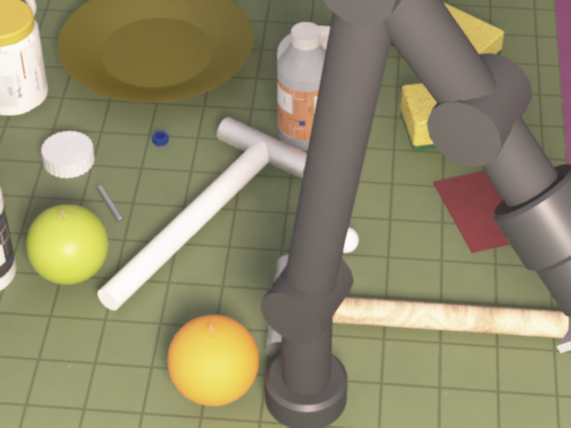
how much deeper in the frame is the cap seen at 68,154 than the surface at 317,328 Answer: Depth difference is 0.33 metres.
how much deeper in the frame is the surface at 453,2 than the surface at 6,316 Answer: Depth difference is 0.35 metres.
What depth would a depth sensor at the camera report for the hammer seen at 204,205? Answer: Estimated at 1.42 metres.
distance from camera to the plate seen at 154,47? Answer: Maybe 1.63 metres.
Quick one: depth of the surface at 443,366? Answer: 1.30 metres.
